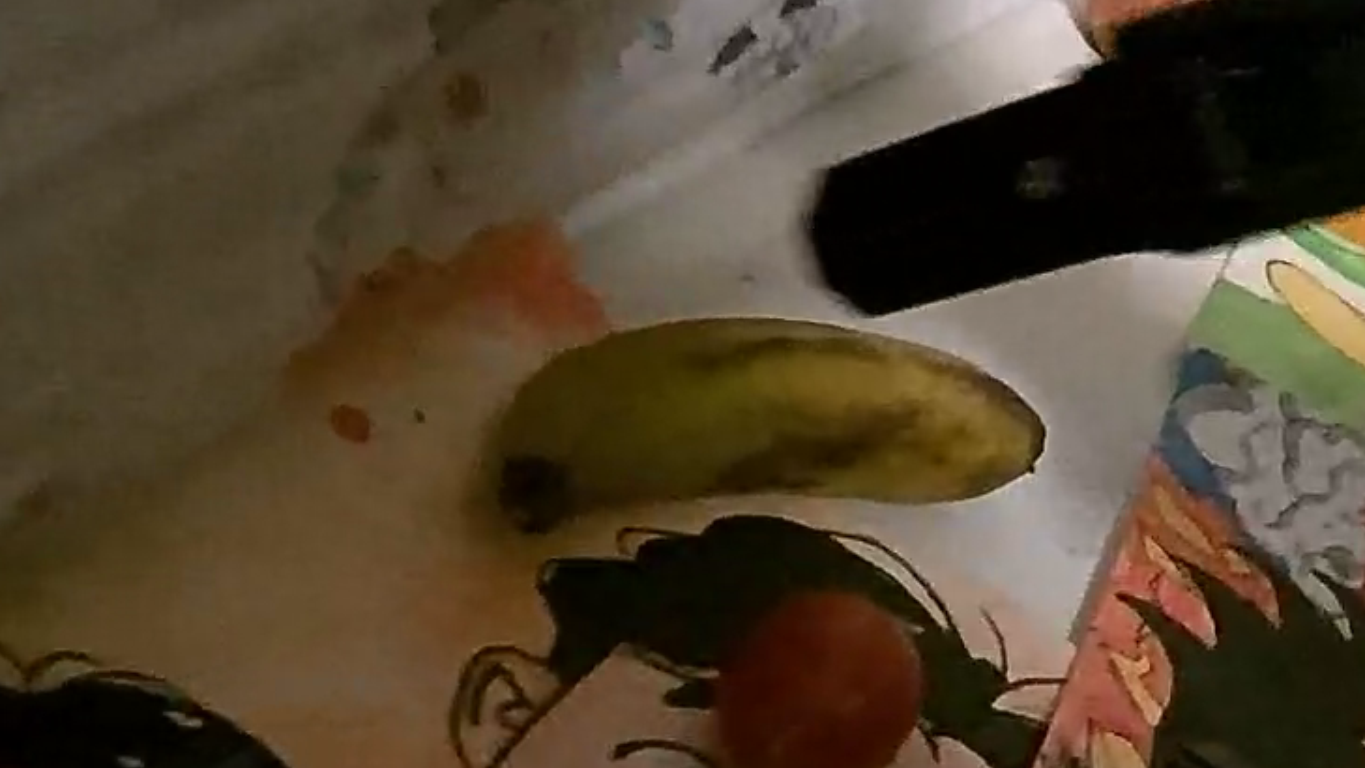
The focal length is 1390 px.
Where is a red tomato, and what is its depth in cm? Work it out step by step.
Pixel: (824, 688)
Endpoints: (742, 641), (896, 752)
Apparent span = sqrt((896 - 742)**2 + (752 - 641)**2) = 190 px
Real span ~ 2.8 cm
Depth = focal length * real span / apparent span = 1390 * 2.8 / 190 = 20.5 cm
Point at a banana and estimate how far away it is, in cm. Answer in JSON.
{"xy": [678, 409], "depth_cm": 21.8}
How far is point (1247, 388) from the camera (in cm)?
33.1
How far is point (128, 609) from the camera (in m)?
0.173
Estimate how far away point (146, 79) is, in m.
0.109
